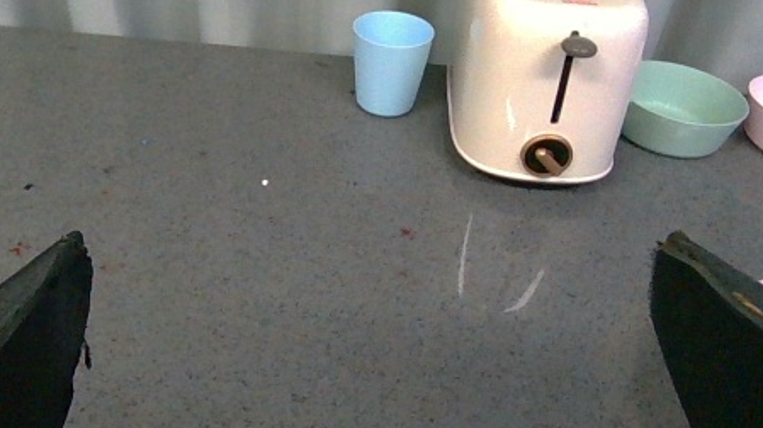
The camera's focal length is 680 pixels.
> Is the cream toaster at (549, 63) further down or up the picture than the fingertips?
The cream toaster at (549, 63) is further up in the picture.
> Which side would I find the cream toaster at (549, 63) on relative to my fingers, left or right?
For the cream toaster at (549, 63), it's right.
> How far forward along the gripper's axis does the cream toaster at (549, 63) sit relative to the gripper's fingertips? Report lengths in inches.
About 14.6 in along the axis.
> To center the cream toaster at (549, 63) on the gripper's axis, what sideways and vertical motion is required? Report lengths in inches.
Move 6.7 in right and 5.8 in down.
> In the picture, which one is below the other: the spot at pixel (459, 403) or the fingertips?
The spot at pixel (459, 403) appears below the fingertips in the picture.
